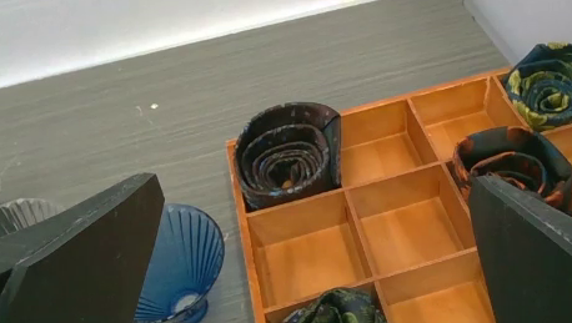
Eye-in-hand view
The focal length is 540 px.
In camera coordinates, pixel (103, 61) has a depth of 72cm.
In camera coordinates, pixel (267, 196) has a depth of 43cm.
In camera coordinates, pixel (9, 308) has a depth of 8cm.
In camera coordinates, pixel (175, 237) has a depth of 43cm.
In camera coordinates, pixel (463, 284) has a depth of 42cm.
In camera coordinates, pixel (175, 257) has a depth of 43cm.
